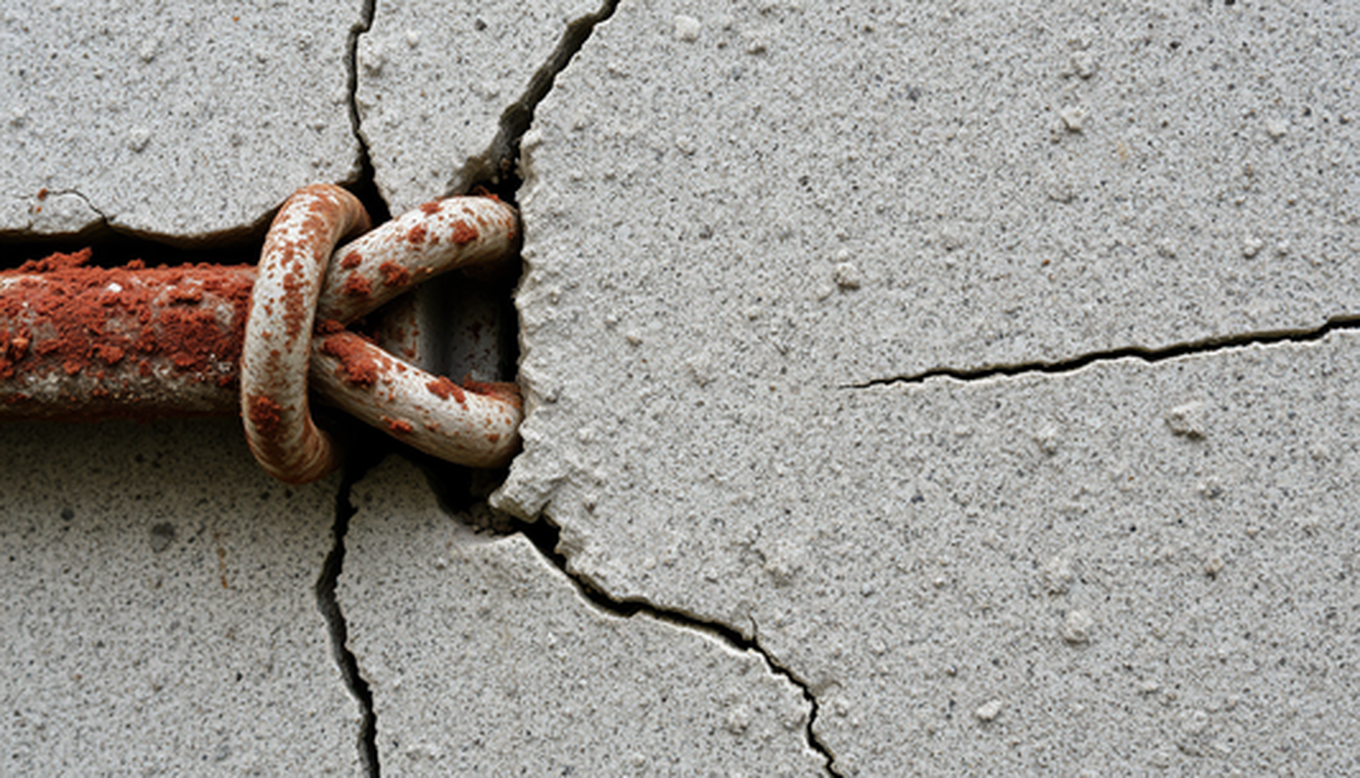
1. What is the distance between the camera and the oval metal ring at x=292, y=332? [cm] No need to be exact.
approx. 20 cm
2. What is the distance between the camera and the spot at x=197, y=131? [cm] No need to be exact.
approx. 24 cm
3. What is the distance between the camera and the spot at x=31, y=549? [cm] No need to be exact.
approx. 25 cm
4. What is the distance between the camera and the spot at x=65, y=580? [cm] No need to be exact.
approx. 25 cm
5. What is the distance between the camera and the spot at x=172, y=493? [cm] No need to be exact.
approx. 25 cm
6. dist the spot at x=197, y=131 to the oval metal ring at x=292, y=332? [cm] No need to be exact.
approx. 8 cm
